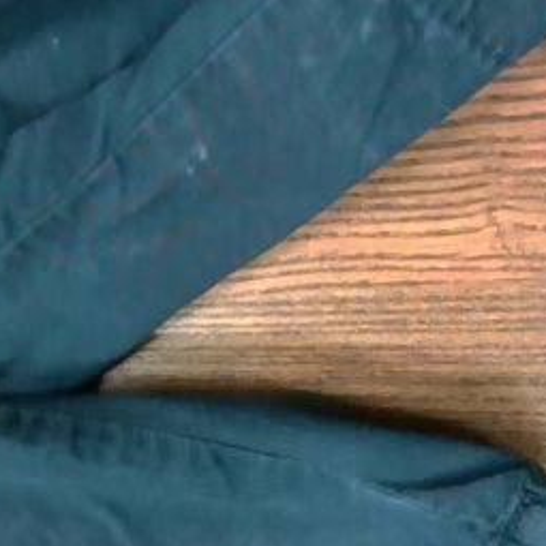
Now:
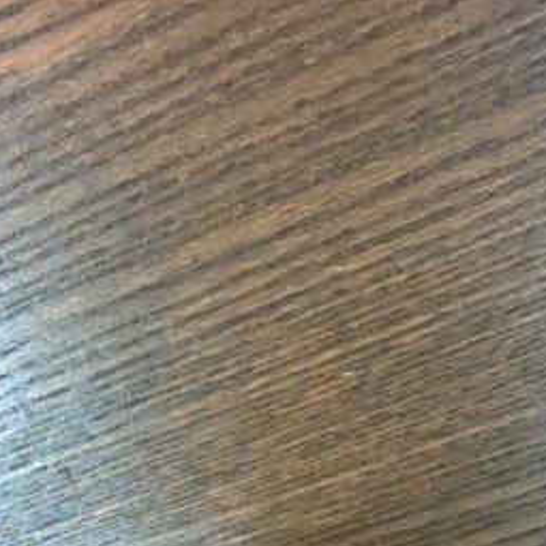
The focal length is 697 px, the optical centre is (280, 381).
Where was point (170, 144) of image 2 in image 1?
out of view
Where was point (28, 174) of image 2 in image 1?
out of view
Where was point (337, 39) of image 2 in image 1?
out of view
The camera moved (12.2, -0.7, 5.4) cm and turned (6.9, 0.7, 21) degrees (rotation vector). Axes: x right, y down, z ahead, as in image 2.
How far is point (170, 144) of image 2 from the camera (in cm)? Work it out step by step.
Match in image 1: out of view, so can't triangulate
Depth by eye ≈ 8.2 cm
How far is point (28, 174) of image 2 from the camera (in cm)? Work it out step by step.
Match in image 1: out of view, so can't triangulate
Depth by eye ≈ 8.4 cm
